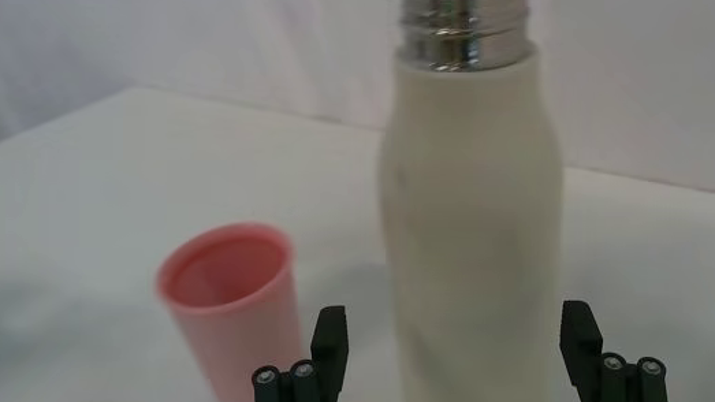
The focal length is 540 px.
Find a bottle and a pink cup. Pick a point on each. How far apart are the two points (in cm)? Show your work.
Bottle: at (470, 168), depth ≈ 17.1 cm
Pink cup: at (224, 285), depth ≈ 30.5 cm
Offset across the image ≈ 14.9 cm
Depth offset = 30.5 - 17.1 = 13.4 cm
Distance = √(offset across the image² + depth offset²) = √(14.9² + 13.4²) = 20.0 cm
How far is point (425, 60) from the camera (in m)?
0.167
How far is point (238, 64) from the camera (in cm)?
62.5
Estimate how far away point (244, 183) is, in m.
0.504
